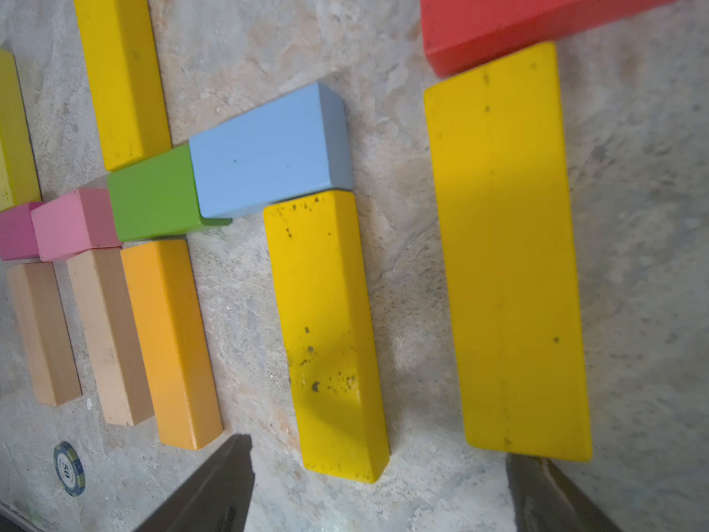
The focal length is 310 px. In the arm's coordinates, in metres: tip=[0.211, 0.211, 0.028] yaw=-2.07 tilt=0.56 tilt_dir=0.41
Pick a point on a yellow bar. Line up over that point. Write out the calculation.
Yellow bar: at (328, 334)
Where the gripper would land: (402, 414)
Offset right in the picture ≈ -0.020 m
Offset up in the picture ≈ 0.029 m
Picture right, in the arm's axes = (cos(yaw), sin(yaw)) = (cos(-2.07), sin(-2.07)) = (-0.479, -0.878)
Picture up, in the arm's axes = (-sin(yaw), cos(yaw)) = (0.878, -0.479)
Move = offset right * picture right + offset up * picture up = -0.020 * (-0.479, -0.878) + 0.029 * (0.878, -0.479) = (0.035, 0.004) m
New position = tip + move = (0.211, 0.211) + (0.035, 0.004) = (0.246, 0.215) m
Length of the move = sqrt(0.035^2 + 0.004^2) = 0.035 m
Lined up before the move (within 0.02 m)? 0.035 >= 0.02, so no
